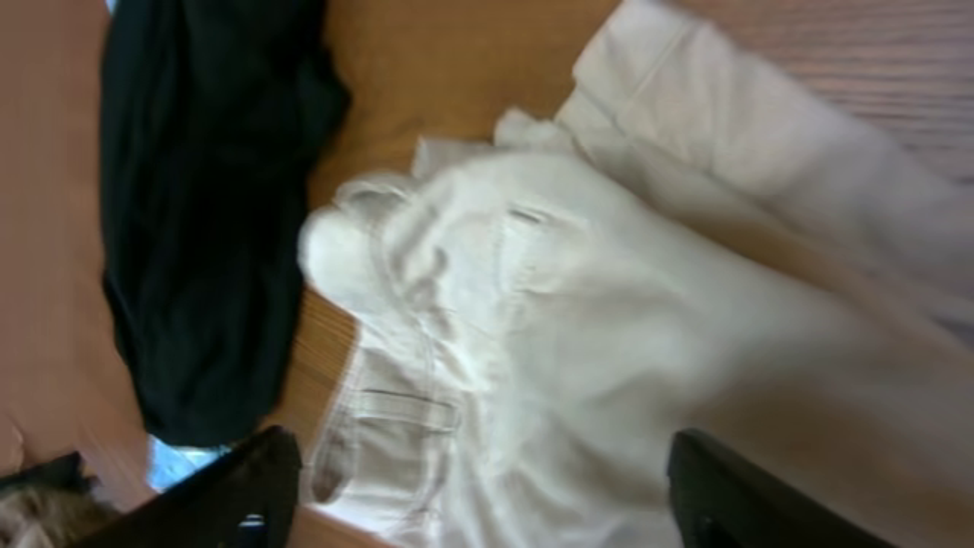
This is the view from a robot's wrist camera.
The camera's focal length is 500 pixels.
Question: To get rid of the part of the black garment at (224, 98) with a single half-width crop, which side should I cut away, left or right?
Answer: left

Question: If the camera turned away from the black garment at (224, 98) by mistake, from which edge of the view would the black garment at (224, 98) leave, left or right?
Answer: left

